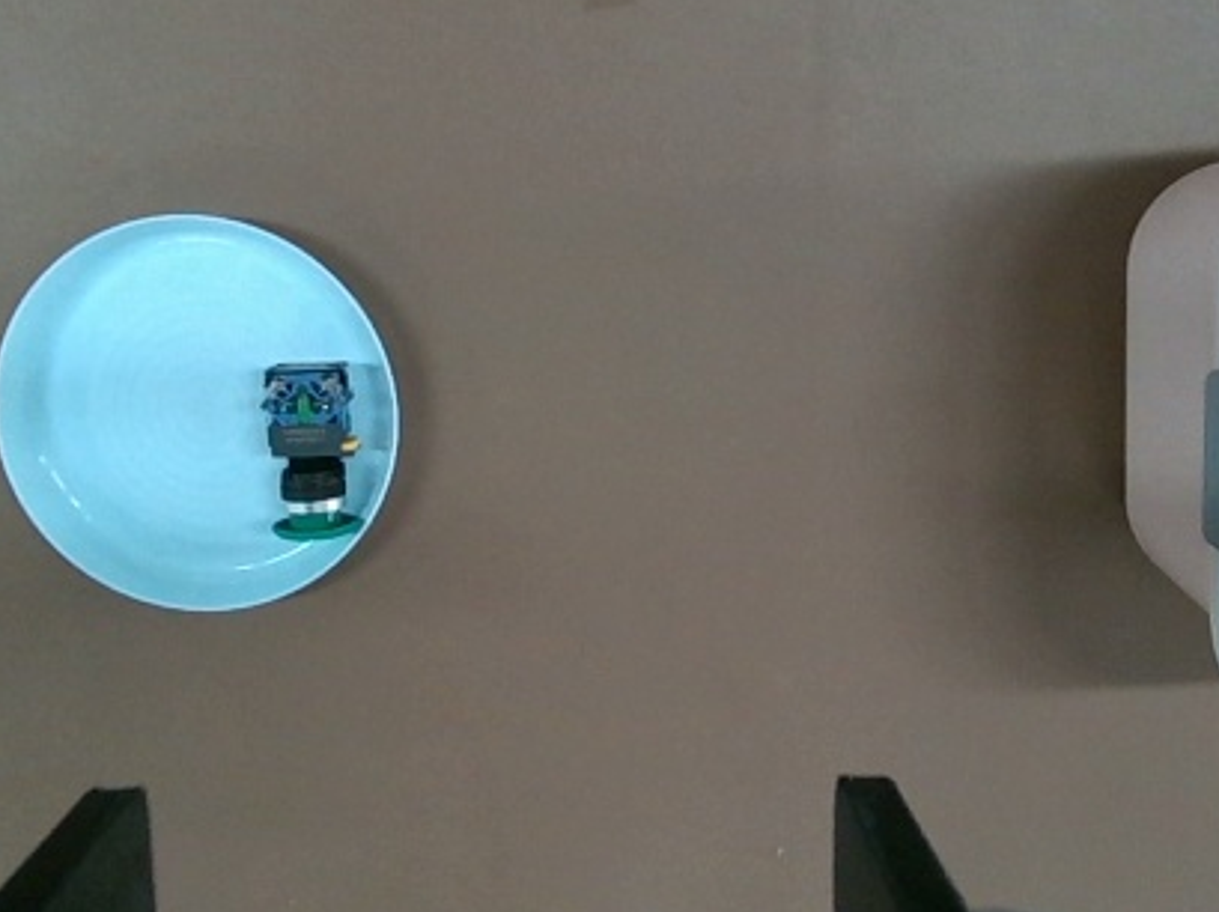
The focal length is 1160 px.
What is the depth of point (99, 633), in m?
0.56
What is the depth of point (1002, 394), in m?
0.53
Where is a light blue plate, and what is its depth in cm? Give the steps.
Pixel: (141, 344)
Edge pixels: (196, 216), (196, 609)
Size in pixels = 609 − 216 = 393 px
True size ≈ 18.3 cm
Distance from the camera = focal length × true size ÷ size in pixels = 1160 × 18.3 ÷ 393 = 54.0 cm
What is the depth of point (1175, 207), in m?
0.46
